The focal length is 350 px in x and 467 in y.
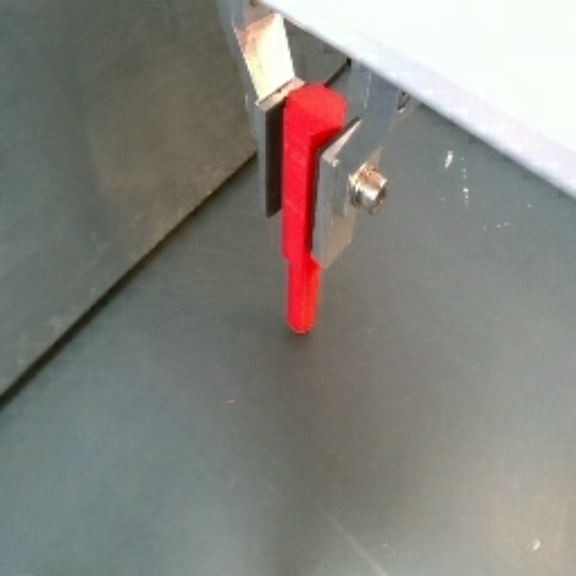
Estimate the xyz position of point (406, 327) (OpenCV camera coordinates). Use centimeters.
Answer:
(7.3, 1.6, 20.4)

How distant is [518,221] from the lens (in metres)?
0.243

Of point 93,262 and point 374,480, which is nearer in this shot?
point 374,480

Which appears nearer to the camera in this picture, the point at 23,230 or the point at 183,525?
the point at 183,525

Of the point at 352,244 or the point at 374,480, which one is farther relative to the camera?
the point at 352,244

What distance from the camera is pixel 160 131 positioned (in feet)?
0.739

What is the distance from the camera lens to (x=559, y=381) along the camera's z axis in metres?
0.188

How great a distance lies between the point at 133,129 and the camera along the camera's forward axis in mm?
216

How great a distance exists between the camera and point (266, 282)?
0.220 m

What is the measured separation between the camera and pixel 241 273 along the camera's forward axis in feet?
0.734

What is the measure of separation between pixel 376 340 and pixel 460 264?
0.074m

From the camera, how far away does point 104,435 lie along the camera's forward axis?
6.94 inches

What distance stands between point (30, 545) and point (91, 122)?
0.538 ft

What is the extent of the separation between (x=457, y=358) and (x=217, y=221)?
16.4cm

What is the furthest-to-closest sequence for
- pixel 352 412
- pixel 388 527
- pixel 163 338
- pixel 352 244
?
1. pixel 352 244
2. pixel 163 338
3. pixel 352 412
4. pixel 388 527

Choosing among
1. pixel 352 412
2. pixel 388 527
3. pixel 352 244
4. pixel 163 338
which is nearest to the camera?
pixel 388 527

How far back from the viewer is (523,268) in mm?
224

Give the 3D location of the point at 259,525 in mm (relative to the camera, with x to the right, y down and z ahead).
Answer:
(-10, 79, 157)

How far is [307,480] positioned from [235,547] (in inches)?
1.53

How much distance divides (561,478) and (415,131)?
0.209m

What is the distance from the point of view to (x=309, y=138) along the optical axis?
119 millimetres

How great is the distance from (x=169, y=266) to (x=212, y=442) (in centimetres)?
9.3

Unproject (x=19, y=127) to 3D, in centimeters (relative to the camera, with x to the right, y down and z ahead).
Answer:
(-13.7, -6.4, 18.2)
